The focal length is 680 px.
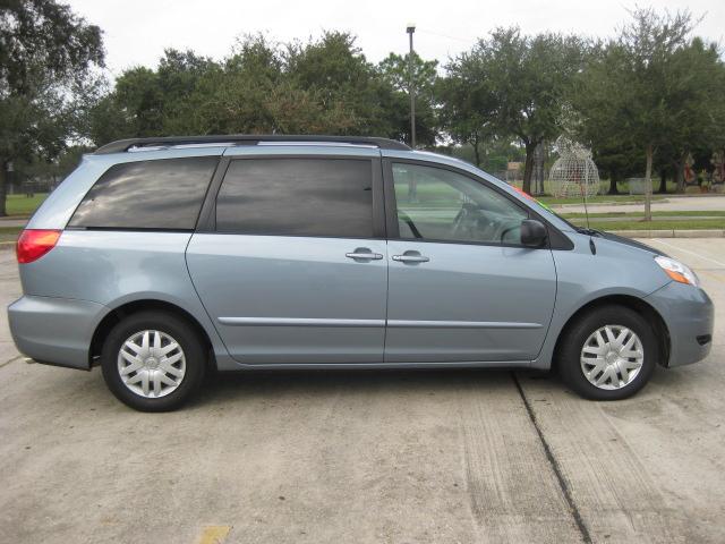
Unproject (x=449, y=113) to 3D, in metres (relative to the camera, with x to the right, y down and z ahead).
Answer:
(5.68, -10.36, 44.41)

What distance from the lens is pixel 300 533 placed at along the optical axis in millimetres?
2990

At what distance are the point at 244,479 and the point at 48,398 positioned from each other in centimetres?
214

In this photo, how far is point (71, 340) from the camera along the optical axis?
4.41m

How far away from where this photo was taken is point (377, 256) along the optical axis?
14.4 feet

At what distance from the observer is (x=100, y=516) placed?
3.17 meters

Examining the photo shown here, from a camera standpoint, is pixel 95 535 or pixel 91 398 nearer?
pixel 95 535

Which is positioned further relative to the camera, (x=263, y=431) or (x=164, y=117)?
(x=164, y=117)

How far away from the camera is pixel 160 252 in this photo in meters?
4.36

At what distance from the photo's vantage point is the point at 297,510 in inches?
126

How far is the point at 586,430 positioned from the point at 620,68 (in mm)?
15473

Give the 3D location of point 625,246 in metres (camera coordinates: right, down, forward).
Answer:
(1.83, -0.18, 4.70)

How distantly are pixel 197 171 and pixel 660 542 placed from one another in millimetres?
3434

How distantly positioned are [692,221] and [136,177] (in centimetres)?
1664

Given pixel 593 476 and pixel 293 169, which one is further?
pixel 293 169

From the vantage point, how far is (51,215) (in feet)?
14.7

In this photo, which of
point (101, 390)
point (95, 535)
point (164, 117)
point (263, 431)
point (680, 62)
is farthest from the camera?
point (164, 117)

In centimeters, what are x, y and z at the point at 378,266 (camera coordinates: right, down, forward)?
(11, -3, 438)

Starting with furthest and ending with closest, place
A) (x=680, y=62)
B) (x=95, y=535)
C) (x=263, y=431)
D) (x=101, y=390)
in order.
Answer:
(x=680, y=62) → (x=101, y=390) → (x=263, y=431) → (x=95, y=535)

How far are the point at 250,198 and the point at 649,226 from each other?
46.7 ft

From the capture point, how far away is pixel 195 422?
434 cm

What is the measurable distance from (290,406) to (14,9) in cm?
2055

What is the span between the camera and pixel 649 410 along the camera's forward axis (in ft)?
14.5
